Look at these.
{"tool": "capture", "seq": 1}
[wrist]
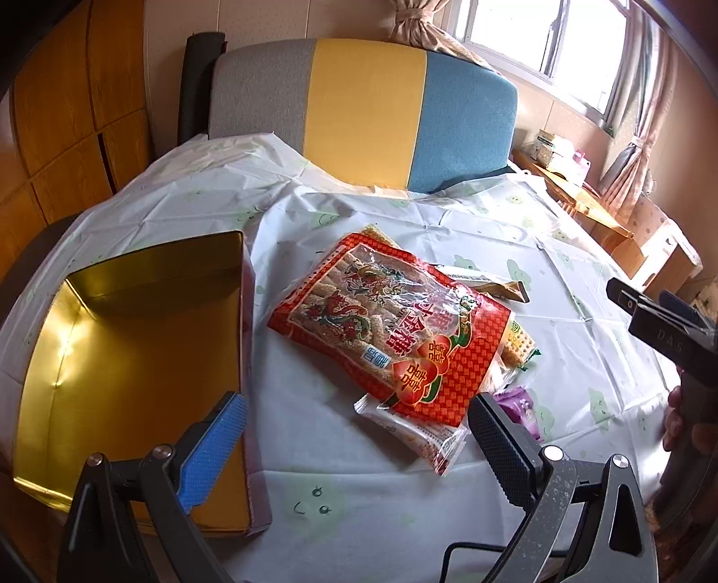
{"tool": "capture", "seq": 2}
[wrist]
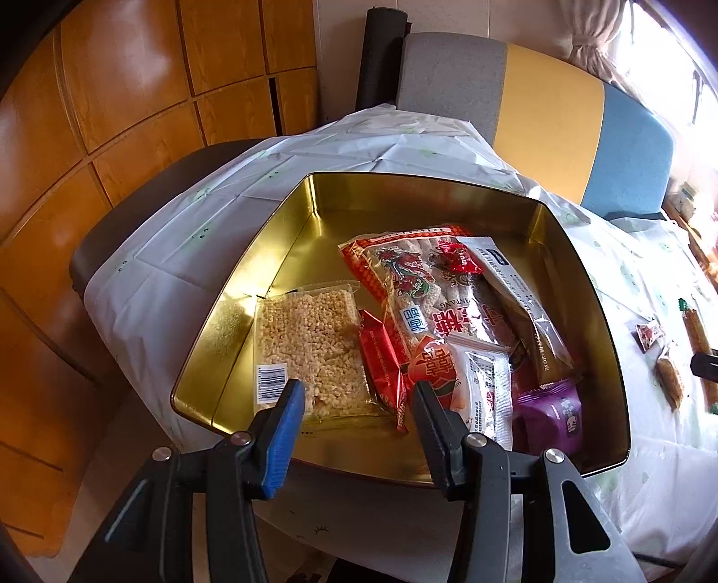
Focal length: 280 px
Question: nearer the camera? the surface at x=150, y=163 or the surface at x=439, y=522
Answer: the surface at x=439, y=522

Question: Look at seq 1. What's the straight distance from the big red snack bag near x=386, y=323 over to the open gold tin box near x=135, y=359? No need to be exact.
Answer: 25 centimeters

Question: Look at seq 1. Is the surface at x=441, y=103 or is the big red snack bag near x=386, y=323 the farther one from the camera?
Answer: the surface at x=441, y=103

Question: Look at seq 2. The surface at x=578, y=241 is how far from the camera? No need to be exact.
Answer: 28 centimeters

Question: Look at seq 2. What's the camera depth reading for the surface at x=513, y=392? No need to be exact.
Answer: 16 centimeters

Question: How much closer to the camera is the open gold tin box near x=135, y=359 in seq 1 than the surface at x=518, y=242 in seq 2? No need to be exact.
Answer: 6 centimeters

